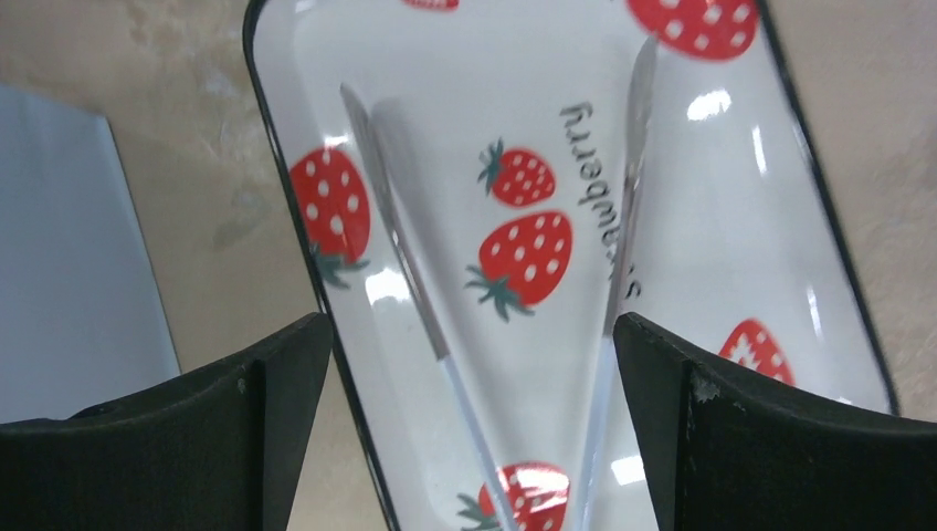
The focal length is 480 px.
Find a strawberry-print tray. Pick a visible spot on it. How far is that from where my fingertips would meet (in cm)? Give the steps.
Where the fingertips would meet: at (472, 323), depth ≈ 15.0 cm
Strawberry-print tray: at (490, 77), depth ≈ 26.2 cm
Ahead = object depth - fingertip depth = 26.2 - 15.0 = 11.2 cm
Right of the fingertips ≈ 0.9 cm
Down from the fingertips ≈ -12.2 cm
Total distance = √(ahead² + right² + down²) = √(11.2² + 0.9² + (-12.2)²) = 16.6 cm
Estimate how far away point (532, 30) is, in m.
0.259
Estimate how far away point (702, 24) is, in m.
0.247
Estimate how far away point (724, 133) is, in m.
0.248
